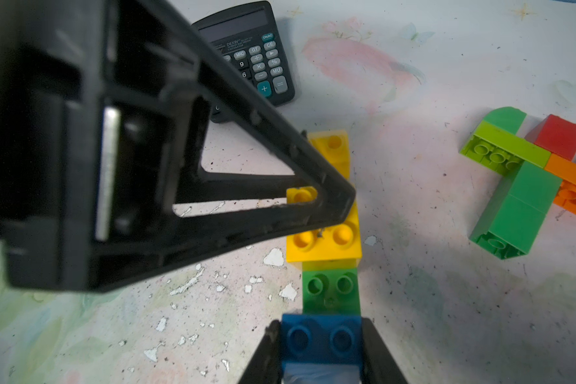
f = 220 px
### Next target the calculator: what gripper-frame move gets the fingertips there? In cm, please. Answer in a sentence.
The move is 11.4 cm to the left, 15.4 cm up and 32.5 cm forward.

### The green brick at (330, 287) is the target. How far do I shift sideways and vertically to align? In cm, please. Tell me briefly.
0.7 cm to the right and 0.7 cm up, roughly.

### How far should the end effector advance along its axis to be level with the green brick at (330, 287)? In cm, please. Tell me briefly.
1.5 cm in the pointing direction.

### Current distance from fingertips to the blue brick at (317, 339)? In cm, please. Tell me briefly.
1.5 cm away.

